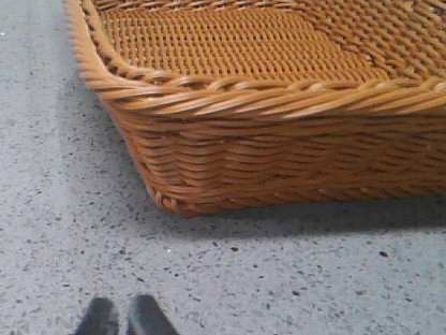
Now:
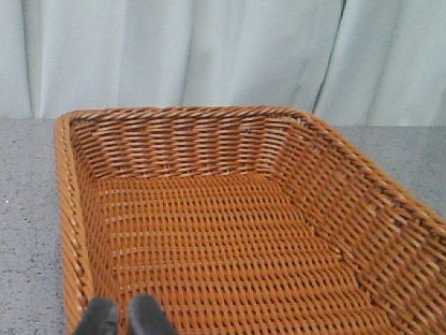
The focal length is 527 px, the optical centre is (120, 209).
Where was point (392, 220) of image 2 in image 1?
[433, 8]
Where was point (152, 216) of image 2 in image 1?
[163, 38]
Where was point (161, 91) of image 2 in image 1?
out of view
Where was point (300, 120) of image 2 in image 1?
out of view
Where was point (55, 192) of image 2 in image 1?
[55, 29]
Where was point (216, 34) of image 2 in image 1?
out of view
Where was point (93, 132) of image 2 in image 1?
out of view
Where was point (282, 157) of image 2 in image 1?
out of view
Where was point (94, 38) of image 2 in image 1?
out of view
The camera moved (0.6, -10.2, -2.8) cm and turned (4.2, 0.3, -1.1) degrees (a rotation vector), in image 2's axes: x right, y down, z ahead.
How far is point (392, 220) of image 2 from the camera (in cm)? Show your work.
Match in image 1: (433, 8)
Lens distortion: small
Corrected for the turn = (433, 8) rotated by (-4.2, -0.3, 1.1) degrees = (425, 57)
Parallax in y = 57 - 220 = -163 px
Pixels from centre = 57 - 209 = -152 px
Depth = (focal length * move down - pixels from centre * move ahead) / parallax = (527 * (-10.2) - (-152) * (-2.8)) / (-163) = (-5375.4 - 425.6) / (-163) = -5801 / (-163) = 35.6 cm
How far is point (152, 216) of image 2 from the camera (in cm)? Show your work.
Match in image 1: (163, 38)
Lens distortion: small
Corrected for the turn = (163, 38) rotated by (-4.2, -0.3, 1.1) degrees = (162, 81)
Parallax in y = 81 - 216 = -135 px
Pixels from centre = 81 - 209 = -128 px
Depth = (focal length * move down - pixels from centre * move ahead) / parallax = (527 * (-10.2) - (-128) * (-2.8)) / (-135) = (-5375.4 - 358.4) / (-135) = -5733.8 / (-135) = 42.5 cm
